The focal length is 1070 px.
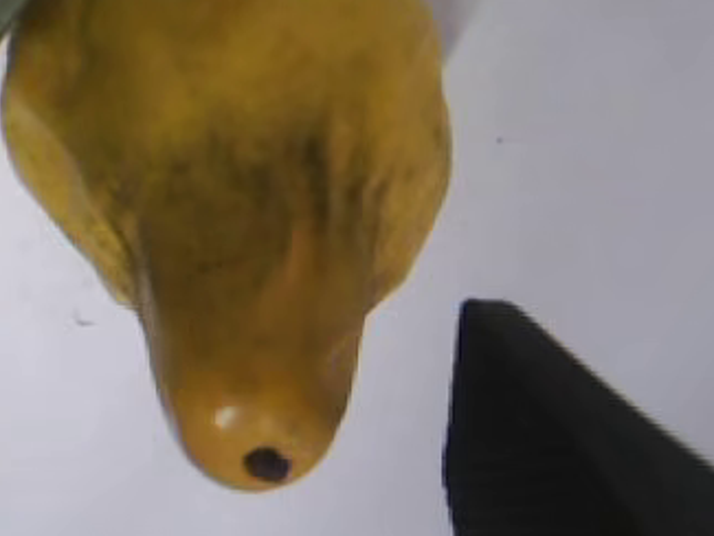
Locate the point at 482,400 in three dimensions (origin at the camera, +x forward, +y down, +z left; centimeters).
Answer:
(11.2, 1.3, -1.2)

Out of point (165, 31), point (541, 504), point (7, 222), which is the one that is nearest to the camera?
point (541, 504)

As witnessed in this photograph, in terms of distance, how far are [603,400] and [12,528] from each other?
179 mm

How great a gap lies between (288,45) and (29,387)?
0.119m

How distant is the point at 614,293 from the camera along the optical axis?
237 millimetres

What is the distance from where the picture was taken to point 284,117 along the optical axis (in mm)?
140

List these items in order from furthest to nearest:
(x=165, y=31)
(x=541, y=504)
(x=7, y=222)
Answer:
(x=7, y=222) → (x=165, y=31) → (x=541, y=504)

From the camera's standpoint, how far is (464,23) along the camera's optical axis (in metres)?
0.203

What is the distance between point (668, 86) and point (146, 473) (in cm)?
13.6

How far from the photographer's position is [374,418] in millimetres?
243

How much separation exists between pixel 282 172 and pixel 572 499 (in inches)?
2.42

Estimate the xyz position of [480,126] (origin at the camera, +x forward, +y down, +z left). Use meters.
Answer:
(0.214, -0.028, -0.024)

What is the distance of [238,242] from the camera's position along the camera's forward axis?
0.437 feet

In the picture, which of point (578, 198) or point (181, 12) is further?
point (578, 198)

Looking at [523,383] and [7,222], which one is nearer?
[523,383]

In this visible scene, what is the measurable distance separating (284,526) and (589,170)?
10.6cm

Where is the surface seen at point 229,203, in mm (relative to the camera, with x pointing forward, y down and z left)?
(135, -8, 16)

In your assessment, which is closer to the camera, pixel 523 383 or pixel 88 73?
pixel 523 383

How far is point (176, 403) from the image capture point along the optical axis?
13.0 centimetres

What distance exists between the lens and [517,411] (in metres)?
0.103

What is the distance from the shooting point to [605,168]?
0.222 m

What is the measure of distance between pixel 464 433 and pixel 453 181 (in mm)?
106

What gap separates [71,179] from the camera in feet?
0.485
